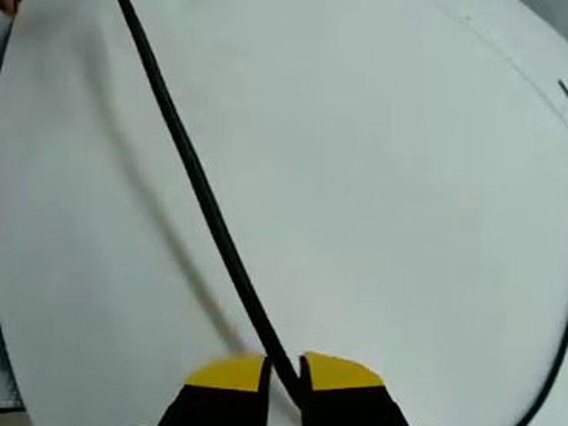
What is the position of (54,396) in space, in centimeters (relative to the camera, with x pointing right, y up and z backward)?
(-10.6, -8.9, -10.7)

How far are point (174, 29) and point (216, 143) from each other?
147mm

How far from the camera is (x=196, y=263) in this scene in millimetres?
154

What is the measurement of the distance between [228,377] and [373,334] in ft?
0.294

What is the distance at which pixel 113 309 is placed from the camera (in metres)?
0.135

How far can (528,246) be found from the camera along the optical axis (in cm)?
19.1

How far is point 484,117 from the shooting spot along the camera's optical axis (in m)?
0.254

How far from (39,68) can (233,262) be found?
0.258m

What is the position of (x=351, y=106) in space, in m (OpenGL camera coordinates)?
(0.050, 0.077, -0.225)

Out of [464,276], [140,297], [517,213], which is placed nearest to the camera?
[140,297]

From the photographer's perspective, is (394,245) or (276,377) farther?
(394,245)

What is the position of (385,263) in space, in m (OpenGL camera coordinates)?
(0.055, -0.028, -0.169)

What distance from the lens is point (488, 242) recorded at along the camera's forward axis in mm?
187

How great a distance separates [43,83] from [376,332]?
297mm

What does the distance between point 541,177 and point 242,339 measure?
0.286 metres

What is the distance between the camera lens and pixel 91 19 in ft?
0.824

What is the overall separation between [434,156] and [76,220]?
0.236m

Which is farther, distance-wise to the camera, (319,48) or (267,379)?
(319,48)

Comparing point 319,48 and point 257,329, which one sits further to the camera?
point 319,48

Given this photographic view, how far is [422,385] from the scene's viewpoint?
139 mm

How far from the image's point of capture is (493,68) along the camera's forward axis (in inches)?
12.44

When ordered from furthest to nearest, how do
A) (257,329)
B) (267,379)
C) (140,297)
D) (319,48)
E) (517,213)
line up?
(319,48) > (517,213) > (140,297) > (257,329) > (267,379)

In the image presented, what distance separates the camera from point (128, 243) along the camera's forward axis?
152mm
